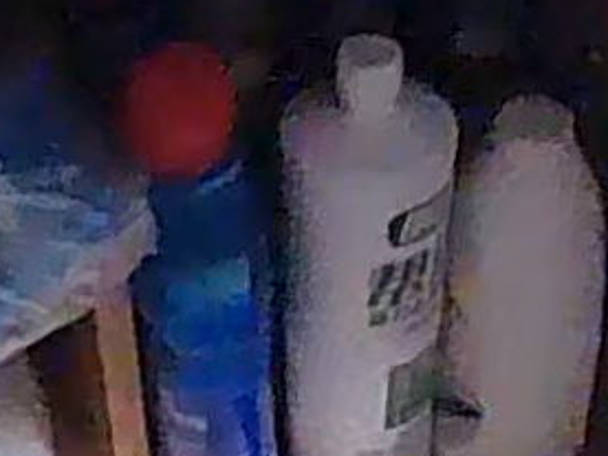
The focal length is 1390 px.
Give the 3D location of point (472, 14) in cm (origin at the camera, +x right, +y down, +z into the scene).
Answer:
(6.8, -8.6, 57.7)

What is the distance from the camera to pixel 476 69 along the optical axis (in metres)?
0.588

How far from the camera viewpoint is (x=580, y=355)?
674 mm

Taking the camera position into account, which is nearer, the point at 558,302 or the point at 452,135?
the point at 452,135

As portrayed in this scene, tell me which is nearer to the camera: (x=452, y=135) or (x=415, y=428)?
(x=452, y=135)

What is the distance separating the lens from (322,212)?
58.4 centimetres

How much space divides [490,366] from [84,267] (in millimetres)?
261

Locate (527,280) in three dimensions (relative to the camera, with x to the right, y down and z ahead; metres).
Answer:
(0.107, 0.026, 0.678)

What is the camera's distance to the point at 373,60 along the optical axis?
57.4cm

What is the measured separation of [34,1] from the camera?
558mm

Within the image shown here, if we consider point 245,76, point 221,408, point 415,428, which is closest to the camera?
point 245,76

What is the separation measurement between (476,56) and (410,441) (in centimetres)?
21.4

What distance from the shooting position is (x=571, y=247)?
2.179 feet

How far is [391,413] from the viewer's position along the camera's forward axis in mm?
673

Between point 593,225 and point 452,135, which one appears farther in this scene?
point 593,225

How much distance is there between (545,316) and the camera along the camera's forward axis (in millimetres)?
679

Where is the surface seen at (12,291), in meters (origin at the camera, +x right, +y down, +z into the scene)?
(-0.106, 0.023, 0.501)

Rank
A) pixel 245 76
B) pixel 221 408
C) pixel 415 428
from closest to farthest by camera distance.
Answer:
1. pixel 245 76
2. pixel 221 408
3. pixel 415 428

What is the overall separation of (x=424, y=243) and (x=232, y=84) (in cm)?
10.9

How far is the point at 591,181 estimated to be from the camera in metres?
0.653

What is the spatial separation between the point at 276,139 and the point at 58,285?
0.393ft

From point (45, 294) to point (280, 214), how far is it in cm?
12.0

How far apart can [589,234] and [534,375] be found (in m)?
0.078
